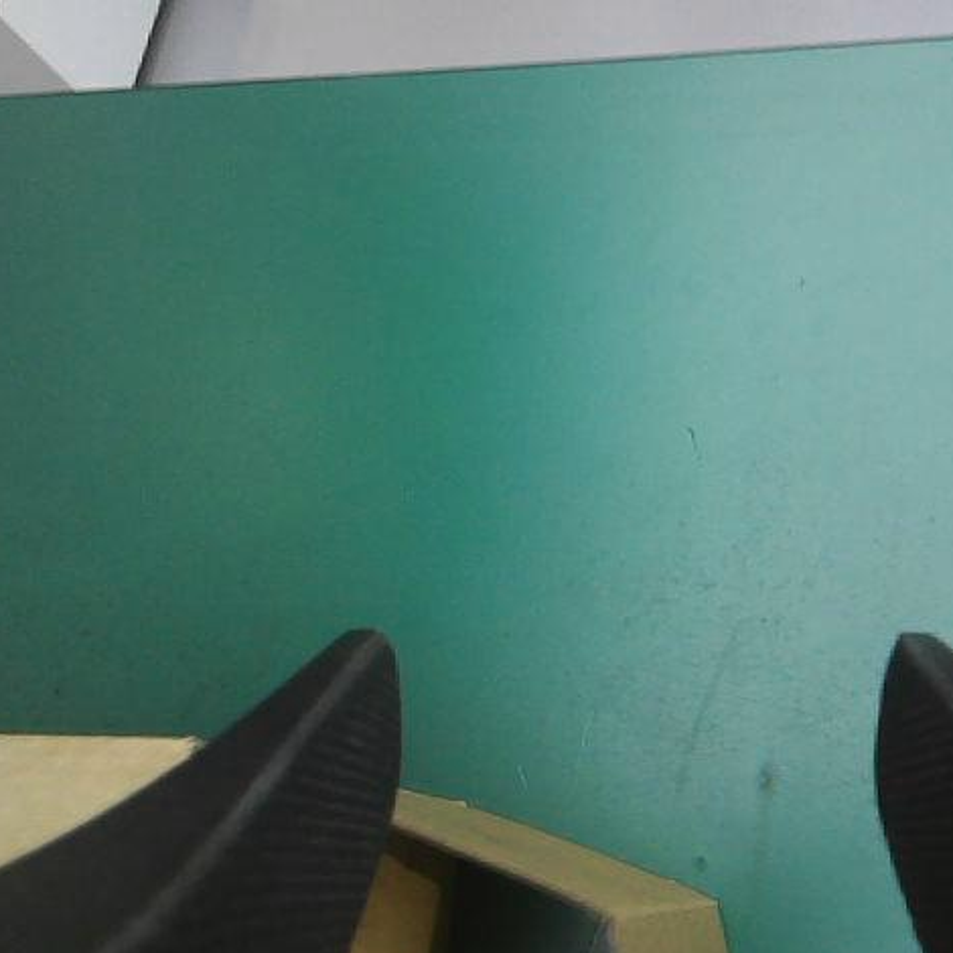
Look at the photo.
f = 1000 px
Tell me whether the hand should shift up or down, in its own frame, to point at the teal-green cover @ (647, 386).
Down

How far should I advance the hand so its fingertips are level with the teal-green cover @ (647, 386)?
Roughly 33.1cm

